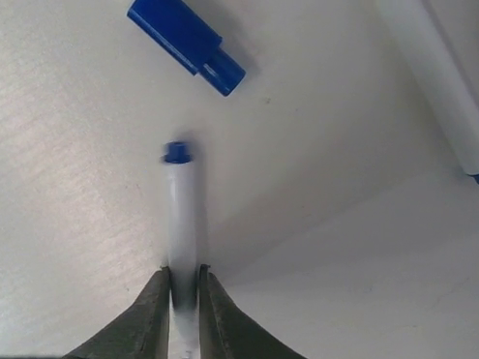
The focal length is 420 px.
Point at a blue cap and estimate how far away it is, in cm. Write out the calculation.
Location: (164, 18)
Edge pixels: (174, 56), (204, 23)
Apparent size = sqrt((204 - 174)**2 + (56 - 23)**2) = 45 px
True size ~ 1.1 cm
Distance from the camera = focal length * true size / apparent size = 420 * 1.1 / 45 = 10.3 cm
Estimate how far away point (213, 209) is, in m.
0.138
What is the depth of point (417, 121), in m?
0.121
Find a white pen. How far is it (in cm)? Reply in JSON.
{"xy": [181, 181], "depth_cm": 13.2}
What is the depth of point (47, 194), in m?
0.140
